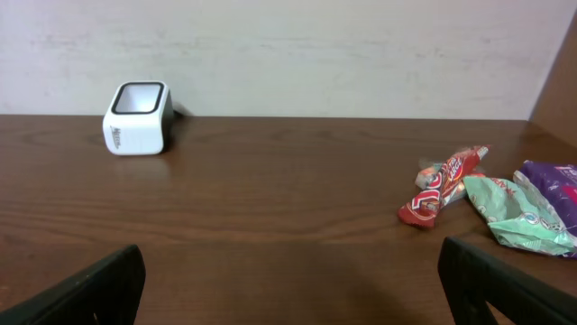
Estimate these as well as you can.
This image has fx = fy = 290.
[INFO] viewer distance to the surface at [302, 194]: 39.5 cm.
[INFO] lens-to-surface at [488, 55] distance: 55.8 cm.
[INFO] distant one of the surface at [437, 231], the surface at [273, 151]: The surface at [273, 151].
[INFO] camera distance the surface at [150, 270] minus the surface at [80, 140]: -22.1 cm.
